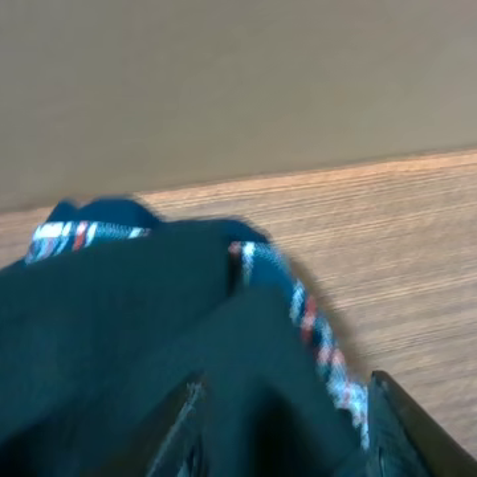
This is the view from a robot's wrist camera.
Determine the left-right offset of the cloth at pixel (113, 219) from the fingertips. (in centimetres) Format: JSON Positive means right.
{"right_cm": -7.6}

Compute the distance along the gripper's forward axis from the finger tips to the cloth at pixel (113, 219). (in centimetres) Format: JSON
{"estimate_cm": 9.8}

